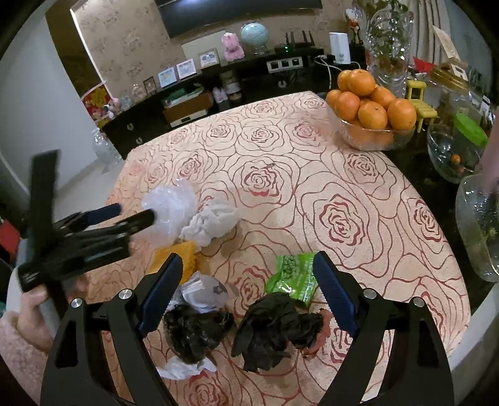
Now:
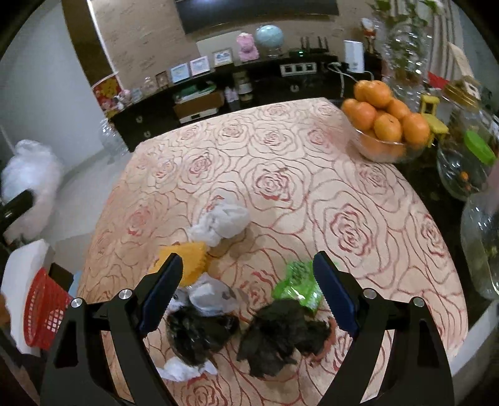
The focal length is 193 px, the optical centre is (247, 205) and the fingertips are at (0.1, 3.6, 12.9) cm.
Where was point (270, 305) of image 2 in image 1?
[262, 300]
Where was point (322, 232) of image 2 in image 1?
[312, 224]
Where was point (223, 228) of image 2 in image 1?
[213, 228]
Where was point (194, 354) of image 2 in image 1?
[191, 352]
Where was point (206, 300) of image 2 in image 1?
[200, 298]
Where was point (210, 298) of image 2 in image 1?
[203, 295]
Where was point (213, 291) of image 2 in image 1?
[205, 288]
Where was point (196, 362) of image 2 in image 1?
[194, 360]
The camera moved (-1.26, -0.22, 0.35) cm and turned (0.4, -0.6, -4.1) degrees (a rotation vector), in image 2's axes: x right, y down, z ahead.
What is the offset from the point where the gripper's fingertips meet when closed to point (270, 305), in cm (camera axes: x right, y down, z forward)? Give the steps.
Same point in image 1: (262, 300)
Lens distortion: too large to triangulate
Depth ≈ 14.6 cm
Right of the camera ≈ 1.9 cm
Down from the camera ≈ 8.4 cm
Offset = (right, down, depth) - fingertips = (1.9, 8.4, 14.6) - (0.1, 3.6, 12.9) = (1.8, 4.8, 1.7) cm
Would the fingertips close on that exact spot? no
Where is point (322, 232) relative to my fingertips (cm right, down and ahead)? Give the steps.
Same point in image 1: (312, 224)
Lens distortion: small
Without the rotation = (312, 224) rotated by (-0.4, 0.6, 4.1) degrees = (313, 230)
Shift in x = 313 - 322 = -9 px, too small to triangulate
Depth ≈ 23.5 cm
Right of the camera ≈ 9.6 cm
Down from the camera ≈ 3.4 cm
Offset = (right, down, depth) - fingertips = (9.6, 3.4, 23.5) - (0.1, 3.6, 12.9) = (9.5, -0.2, 10.6) cm
Would the fingertips close on that exact spot? no
